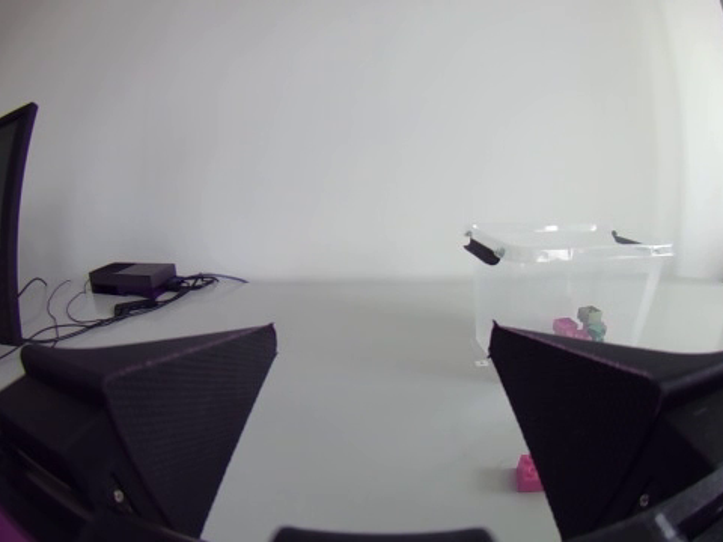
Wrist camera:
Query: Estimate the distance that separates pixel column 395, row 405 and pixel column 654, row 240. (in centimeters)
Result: Approximately 95.5 centimeters
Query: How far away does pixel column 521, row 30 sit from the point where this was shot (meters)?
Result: Approximately 0.628 meters
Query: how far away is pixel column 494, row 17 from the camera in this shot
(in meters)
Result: Approximately 0.624 meters
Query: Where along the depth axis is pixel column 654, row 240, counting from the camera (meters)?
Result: Approximately 0.749 meters
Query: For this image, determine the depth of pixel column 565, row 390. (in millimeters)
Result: Approximately 68 millimeters
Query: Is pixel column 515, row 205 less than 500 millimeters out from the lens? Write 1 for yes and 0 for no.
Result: 0
